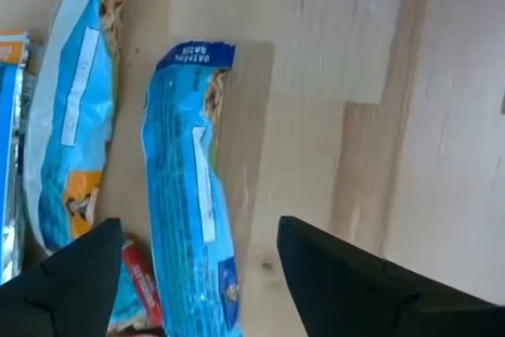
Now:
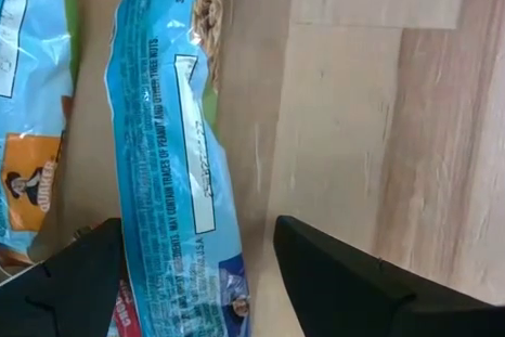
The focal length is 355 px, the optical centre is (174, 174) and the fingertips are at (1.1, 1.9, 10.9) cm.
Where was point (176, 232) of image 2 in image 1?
[190, 242]
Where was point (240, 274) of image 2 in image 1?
[232, 270]
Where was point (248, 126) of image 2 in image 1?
[239, 164]
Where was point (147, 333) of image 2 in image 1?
[167, 311]
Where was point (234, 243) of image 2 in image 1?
[229, 248]
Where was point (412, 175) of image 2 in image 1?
[352, 200]
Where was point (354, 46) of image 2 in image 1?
[314, 112]
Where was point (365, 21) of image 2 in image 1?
[321, 95]
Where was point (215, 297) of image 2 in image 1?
[214, 286]
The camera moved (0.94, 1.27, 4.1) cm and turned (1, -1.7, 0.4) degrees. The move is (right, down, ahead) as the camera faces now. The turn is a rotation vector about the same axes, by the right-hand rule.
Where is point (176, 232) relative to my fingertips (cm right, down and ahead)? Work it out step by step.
Match in image 1: (190, 242)
Lens distortion: small
Corrected for the turn = (190, 242) rotated by (-1, 1.7, -0.4) degrees = (201, 248)
Disparity in x = 201 - 176 = 25 px
Pixels from centre = 201 - 174 = 27 px
Depth = (focal length * move right - pixels from centre * move ahead) / disparity = (355 * 0.94 - 27 * 4.1) / 25 = (333.7 - 110.7) / 25 = 223 / 25 = 8.9 cm
Right of the camera = (x - centre x) * depth / focal length = (176 - 174) * 8.9 / 355 = 0.1 cm
Down from the camera = (y - centre y) * depth / focal length = (232 - 174) * 8.9 / 355 = 1.5 cm
From the fingertips = (right, down, depth) - fingertips = (0.1, 1.5, 8.9) - (1.1, 1.9, 10.9) = (-1.0, -0.4, -2.0) cm
Between the fingers? maybe
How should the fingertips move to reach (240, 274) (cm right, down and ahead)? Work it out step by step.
Match in image 1: (232, 270)
Lens distortion: small
Corrected for the turn = (232, 270) rotated by (-1, 1.7, -0.4) degrees = (244, 277)
Disparity in x = 244 - 240 = 4 px, too small to triangulate
Estimated depth ~ 9.5 cm
Right of the camera = (x - centre x) * depth / focal length = (240 - 174) * 9.5 / 355 = 1.8 cm
Down from the camera = (y - centre y) * depth / focal length = (274 - 174) * 9.5 / 355 = 2.7 cm
From the fingertips = (right, down, depth) - fingertips = (1.8, 2.7, 9.5) - (1.1, 1.9, 10.9) = (0.7, 0.8, -1.4) cm
Between the fingers? yes
